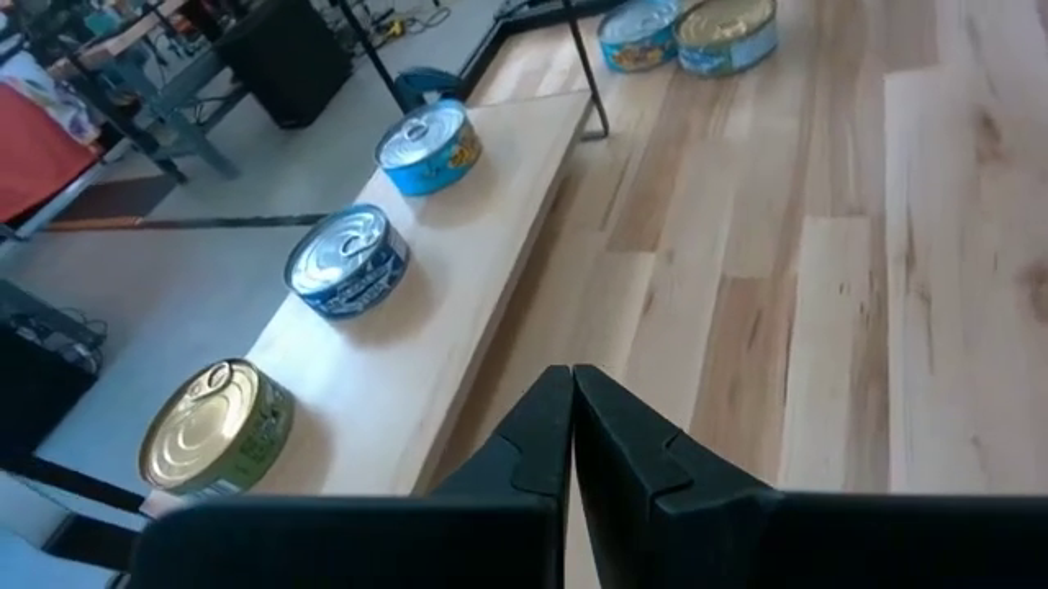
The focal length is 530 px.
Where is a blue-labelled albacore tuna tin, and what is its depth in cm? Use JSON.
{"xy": [347, 262], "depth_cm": 36.1}
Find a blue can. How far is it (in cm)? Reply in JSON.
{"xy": [634, 31], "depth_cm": 50.2}
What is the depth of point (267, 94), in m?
3.124
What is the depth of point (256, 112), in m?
3.679
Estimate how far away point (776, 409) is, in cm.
26.6
